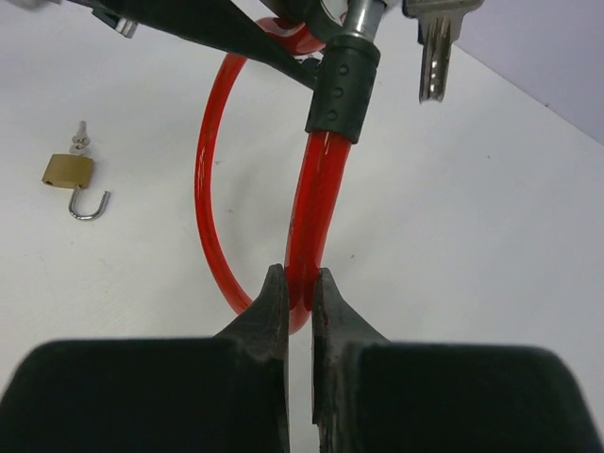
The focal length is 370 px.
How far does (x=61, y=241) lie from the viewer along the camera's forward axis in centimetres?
32.3

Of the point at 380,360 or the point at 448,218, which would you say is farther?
the point at 448,218

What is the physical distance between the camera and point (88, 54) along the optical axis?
43.7 cm

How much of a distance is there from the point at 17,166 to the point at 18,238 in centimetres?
8.0

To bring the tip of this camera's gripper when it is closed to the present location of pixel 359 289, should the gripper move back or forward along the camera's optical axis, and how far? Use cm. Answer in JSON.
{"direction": "forward", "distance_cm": 19.8}

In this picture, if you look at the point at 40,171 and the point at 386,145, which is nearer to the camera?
the point at 40,171

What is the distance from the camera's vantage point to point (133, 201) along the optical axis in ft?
1.158

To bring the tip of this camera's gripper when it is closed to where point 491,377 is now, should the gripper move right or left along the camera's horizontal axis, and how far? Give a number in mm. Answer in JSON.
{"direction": "right", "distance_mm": 17}

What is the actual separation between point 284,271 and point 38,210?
0.315 meters

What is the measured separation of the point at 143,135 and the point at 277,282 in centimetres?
33.8

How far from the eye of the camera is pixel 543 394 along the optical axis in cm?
3.1

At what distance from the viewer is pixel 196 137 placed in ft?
1.321

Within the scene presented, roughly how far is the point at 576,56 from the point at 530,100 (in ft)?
0.239

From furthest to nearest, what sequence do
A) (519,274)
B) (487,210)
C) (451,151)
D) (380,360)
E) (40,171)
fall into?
(451,151) → (487,210) → (519,274) → (40,171) → (380,360)

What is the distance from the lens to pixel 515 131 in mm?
492

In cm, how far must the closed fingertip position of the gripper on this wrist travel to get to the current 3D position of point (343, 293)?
20.0

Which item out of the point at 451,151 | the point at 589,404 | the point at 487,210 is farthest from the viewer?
the point at 451,151

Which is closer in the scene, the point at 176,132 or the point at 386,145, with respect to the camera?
the point at 176,132

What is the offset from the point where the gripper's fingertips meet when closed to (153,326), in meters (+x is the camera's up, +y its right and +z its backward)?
(-0.060, -0.124, -0.153)

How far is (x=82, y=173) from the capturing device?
348 mm

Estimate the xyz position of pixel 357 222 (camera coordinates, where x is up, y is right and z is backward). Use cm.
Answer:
(0.9, 5.3, -38.2)

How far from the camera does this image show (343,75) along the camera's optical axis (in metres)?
0.107

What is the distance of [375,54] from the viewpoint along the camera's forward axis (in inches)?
4.29

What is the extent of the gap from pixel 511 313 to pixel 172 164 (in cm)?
37.3

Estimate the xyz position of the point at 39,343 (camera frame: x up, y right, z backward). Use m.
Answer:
(-0.087, -0.206, -0.282)

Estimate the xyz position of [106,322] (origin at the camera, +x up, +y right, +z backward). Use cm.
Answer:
(-7.4, -16.2, -29.8)

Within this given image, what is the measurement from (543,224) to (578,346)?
0.138 m
